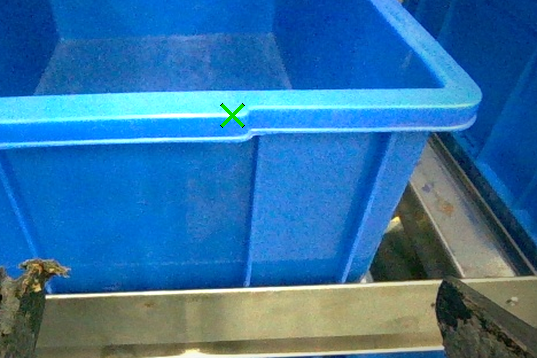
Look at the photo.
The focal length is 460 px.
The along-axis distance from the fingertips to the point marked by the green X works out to 11.6 cm.
